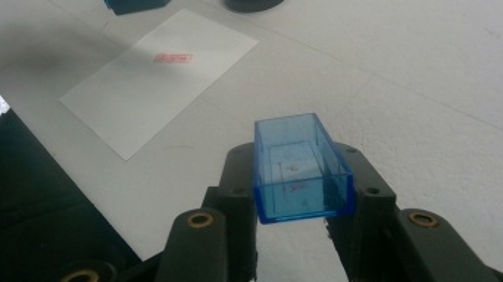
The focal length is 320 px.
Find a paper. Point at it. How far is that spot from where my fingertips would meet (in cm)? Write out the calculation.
Where the fingertips would meet: pixel (287, 169), depth ~ 11.2 cm
Paper: pixel (134, 96), depth ~ 26.5 cm
Ahead = object depth - fingertip depth = 26.5 - 11.2 = 15.3 cm
Right of the fingertips ~ -11.5 cm
Down from the fingertips ~ -5.2 cm
Straight-line distance = sqrt(ahead**2 + right**2 + down**2) = sqrt(15.3**2 + (-11.5)**2 + (-5.2)**2) = 19.8 cm
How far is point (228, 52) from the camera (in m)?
0.276
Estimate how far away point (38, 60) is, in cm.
31.4
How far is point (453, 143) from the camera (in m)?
0.196
